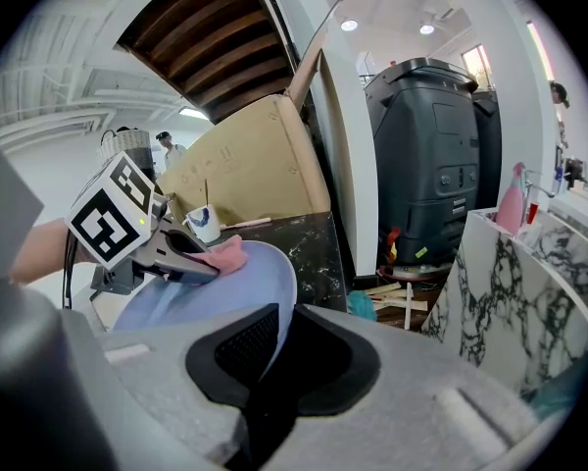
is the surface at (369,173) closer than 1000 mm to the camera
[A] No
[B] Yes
B
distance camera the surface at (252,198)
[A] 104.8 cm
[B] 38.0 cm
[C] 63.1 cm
B
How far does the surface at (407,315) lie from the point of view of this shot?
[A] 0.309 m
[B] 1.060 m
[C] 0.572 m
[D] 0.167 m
C
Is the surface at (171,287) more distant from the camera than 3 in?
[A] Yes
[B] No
A
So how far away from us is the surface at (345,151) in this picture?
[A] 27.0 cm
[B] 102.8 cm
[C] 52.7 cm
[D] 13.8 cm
C
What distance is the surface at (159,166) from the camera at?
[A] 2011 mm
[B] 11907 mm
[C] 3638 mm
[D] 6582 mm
A
